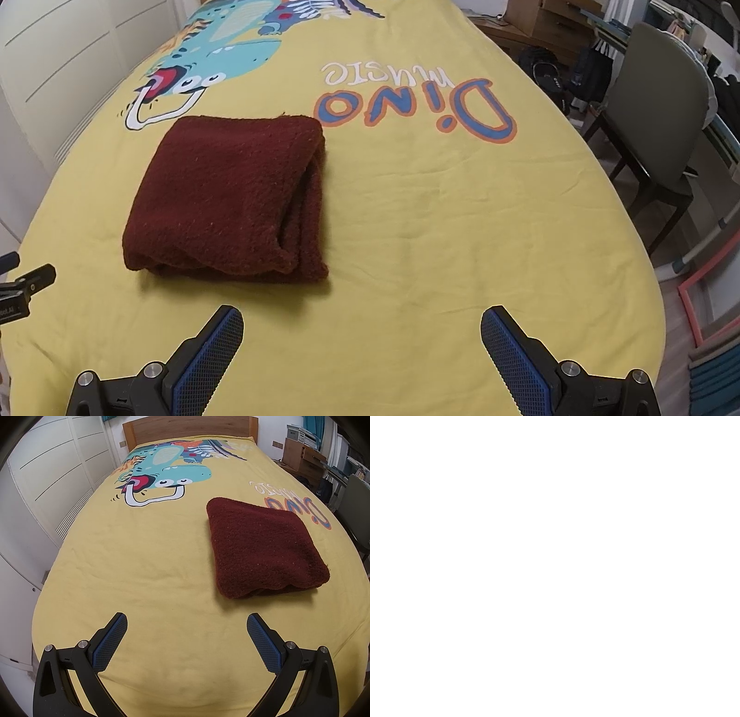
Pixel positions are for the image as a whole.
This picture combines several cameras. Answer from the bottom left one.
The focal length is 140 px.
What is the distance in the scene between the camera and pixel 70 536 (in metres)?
0.444

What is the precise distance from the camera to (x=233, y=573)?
22.1cm

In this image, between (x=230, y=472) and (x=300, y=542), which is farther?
(x=230, y=472)

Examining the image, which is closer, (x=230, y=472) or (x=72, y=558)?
(x=72, y=558)

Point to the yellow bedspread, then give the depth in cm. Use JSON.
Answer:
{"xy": [143, 564], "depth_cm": 31.5}

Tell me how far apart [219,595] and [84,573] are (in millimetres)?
356

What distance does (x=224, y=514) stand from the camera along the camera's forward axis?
26.8cm

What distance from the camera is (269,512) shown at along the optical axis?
0.909 ft

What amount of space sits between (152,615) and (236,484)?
1.825ft

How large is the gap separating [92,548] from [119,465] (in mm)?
1643

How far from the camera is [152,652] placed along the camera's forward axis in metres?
0.223

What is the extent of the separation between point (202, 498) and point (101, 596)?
409 millimetres

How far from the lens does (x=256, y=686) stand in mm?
170

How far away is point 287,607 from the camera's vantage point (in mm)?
232

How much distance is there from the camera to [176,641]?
231mm

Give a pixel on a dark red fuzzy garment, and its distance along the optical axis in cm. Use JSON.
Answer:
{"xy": [261, 547], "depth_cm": 23.3}

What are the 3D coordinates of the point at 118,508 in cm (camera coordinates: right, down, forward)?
(-25.6, -24.2, 45.7)

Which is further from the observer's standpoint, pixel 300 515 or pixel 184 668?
pixel 300 515

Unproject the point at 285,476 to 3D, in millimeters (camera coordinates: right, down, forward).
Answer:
(641, -623, 594)
